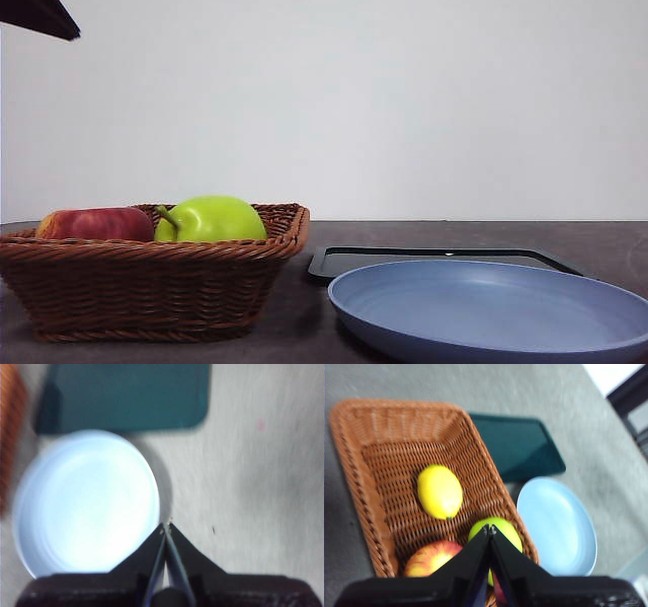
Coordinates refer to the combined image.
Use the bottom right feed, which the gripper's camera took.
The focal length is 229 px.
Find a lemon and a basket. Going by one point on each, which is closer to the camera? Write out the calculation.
Lemon: at (439, 491), depth ≈ 28.9 cm
Basket: at (354, 472), depth ≈ 24.5 cm
Comparison: 24.5 < 28.9
Closer to the camera: basket
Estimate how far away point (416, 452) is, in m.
0.36
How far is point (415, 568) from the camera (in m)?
0.23
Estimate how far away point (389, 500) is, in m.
0.30
